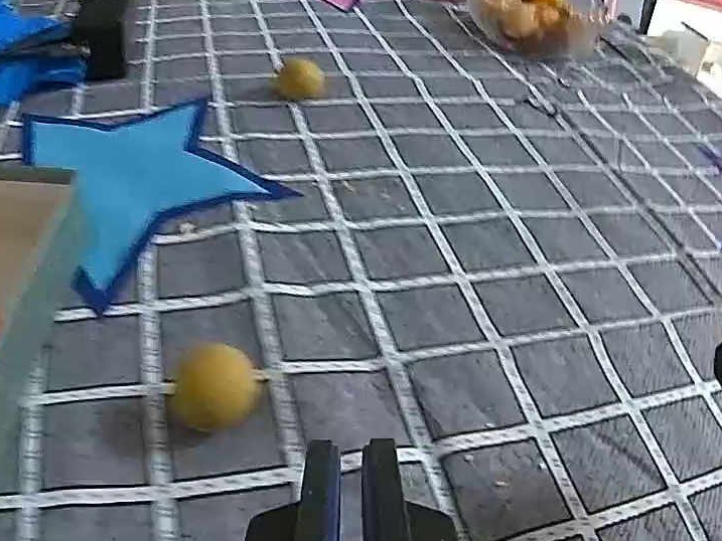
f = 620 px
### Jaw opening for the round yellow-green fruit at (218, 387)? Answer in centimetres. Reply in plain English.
For the round yellow-green fruit at (218, 387), the width is 2.6 centimetres.

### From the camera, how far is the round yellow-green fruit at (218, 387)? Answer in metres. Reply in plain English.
From the lens, the round yellow-green fruit at (218, 387) is about 0.182 metres away.

